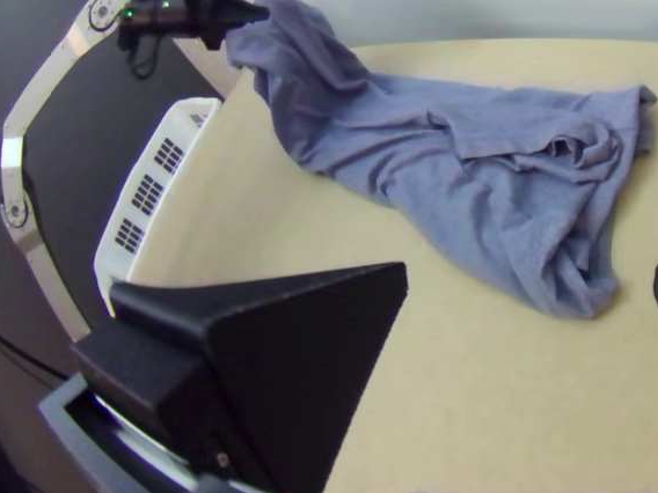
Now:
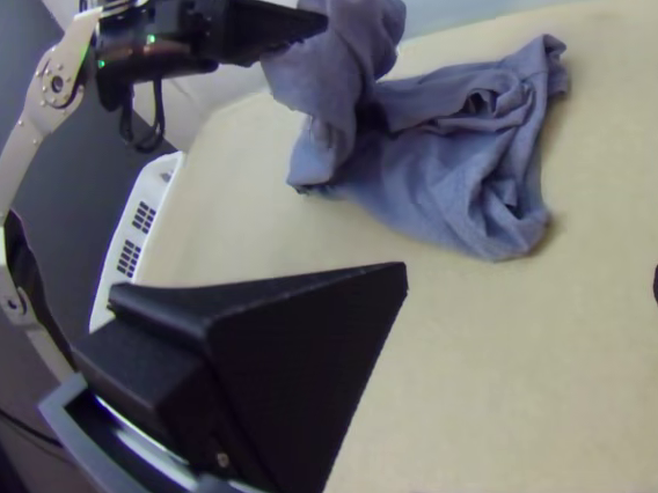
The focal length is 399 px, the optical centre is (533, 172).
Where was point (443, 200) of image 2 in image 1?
[513, 250]
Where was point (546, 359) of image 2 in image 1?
[588, 421]
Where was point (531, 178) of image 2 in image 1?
[603, 239]
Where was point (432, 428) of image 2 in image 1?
[465, 463]
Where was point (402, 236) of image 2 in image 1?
[458, 269]
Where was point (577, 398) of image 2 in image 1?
[610, 460]
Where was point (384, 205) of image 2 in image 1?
[442, 232]
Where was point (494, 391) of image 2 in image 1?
[533, 441]
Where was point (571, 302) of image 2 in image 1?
[622, 373]
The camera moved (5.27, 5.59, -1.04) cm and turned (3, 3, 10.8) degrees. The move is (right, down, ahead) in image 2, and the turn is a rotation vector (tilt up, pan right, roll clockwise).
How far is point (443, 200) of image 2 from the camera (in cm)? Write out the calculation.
Same point in image 1: (513, 250)
Lens distortion: small
With the camera's turn undone = (513, 250) rotated by (-3, -3, -10.8) degrees = (509, 276)
Parallax in y = 276 - 200 = 76 px
Pixels from centre = 276 - 172 = 104 px
Depth = (focal length * move down - pixels from centre * move ahead) / parallax = (399 * 5.59 - 104 * (-1.04)) / 76 = (2230.41 - (-108.16)) / 76 = 2338.57 / 76 = 30.8 cm
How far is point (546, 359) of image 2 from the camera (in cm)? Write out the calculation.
Same point in image 1: (588, 421)
Lens distortion: too large to triangulate
Depth by eye ≈ 24.8 cm
